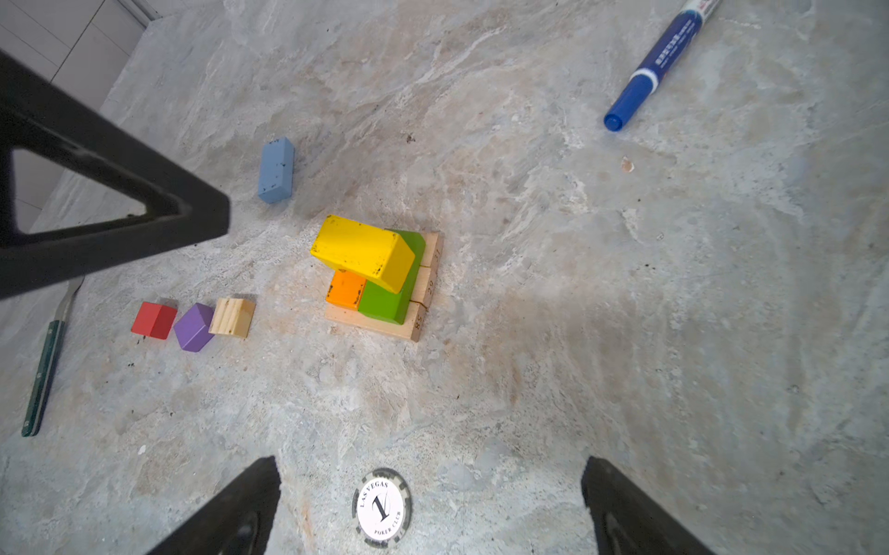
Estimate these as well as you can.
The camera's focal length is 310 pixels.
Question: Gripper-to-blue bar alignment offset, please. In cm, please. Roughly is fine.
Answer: 15 cm to the left / 6 cm up

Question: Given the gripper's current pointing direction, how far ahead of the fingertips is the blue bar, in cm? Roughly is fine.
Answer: 27 cm

